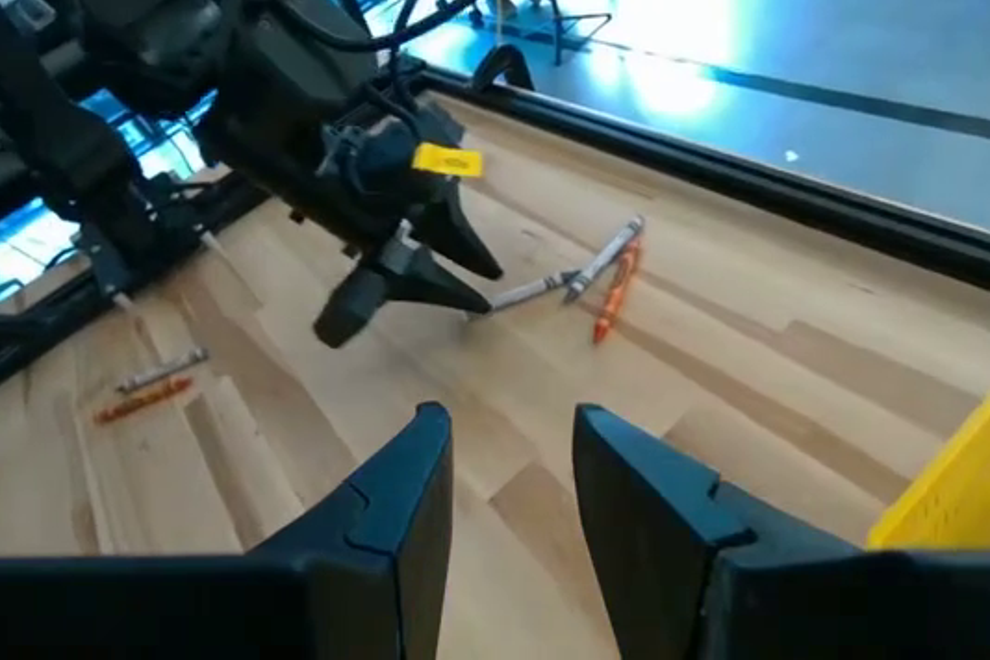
Measured from the camera, the grey-blue crayon located at (603,260) is 43.0 centimetres away.
Depth aside, aligning with the yellow tray located at (968,505) needs a move of 20.1 centimetres right and 10.3 centimetres down.
Measured left/right from the fingertips, the grey-blue crayon located at (603,260) sits 8.8 centimetres right.
The fingertips would come level with the yellow tray located at (968,505) after a forward move of 11.2 centimetres.
